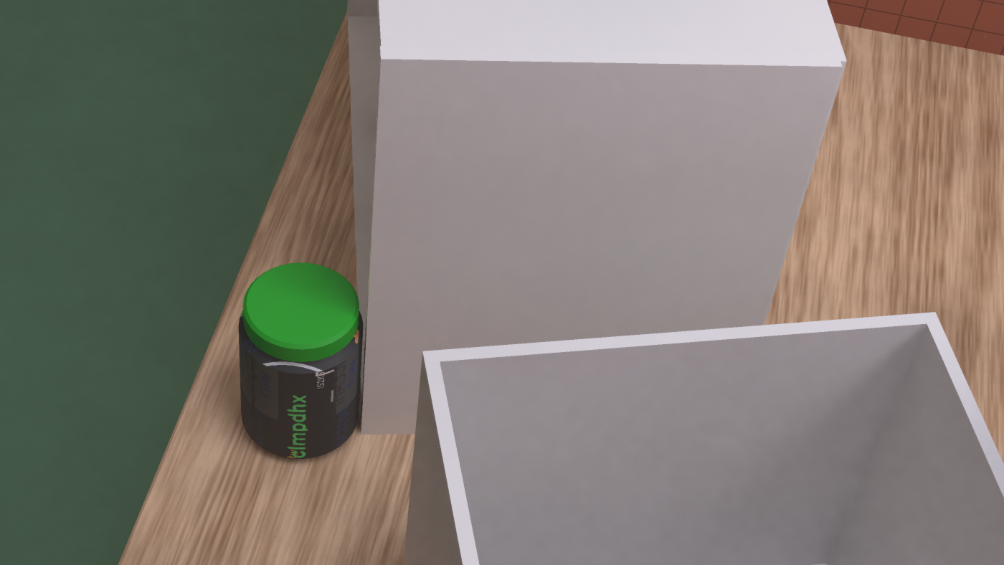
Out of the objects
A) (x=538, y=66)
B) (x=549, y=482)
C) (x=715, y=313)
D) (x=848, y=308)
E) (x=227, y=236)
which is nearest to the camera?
(x=538, y=66)

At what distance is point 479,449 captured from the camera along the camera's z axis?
87.1 centimetres

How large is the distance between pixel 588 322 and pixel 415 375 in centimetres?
10.8

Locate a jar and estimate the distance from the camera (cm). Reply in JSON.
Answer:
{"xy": [300, 360], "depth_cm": 96.6}

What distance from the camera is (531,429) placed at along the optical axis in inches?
34.08

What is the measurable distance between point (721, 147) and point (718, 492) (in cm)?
19.0

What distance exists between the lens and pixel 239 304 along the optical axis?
111.5 centimetres

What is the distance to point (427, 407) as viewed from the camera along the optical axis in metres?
0.81

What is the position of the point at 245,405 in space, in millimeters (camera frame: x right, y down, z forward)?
(-152, 73, 1021)

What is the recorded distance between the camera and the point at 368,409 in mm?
1035

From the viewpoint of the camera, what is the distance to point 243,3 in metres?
2.35

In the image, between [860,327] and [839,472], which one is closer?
[860,327]

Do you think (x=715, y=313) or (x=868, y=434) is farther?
(x=715, y=313)

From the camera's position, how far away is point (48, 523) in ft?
5.78

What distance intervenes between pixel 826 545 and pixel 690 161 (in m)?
0.26

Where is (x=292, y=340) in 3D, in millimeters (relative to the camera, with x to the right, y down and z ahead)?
(-117, 33, 960)

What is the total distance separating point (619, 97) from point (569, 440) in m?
0.18

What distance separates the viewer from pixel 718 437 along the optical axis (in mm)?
900
